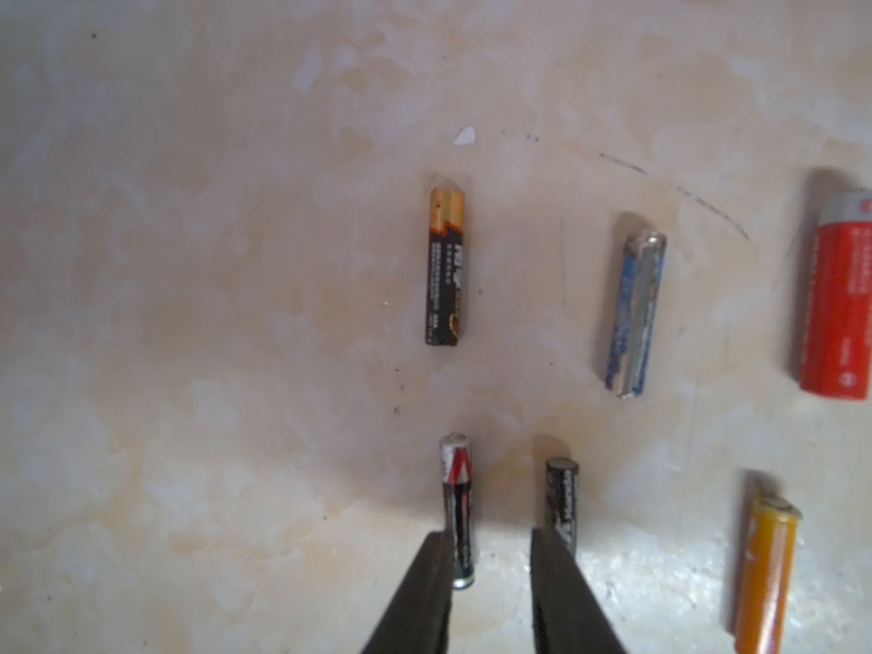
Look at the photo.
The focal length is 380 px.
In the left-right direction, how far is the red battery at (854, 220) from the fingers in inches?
3.5 to the right
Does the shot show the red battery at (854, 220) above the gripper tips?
yes
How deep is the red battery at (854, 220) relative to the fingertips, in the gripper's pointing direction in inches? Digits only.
1.3
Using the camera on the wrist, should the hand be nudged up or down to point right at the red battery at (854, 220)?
up
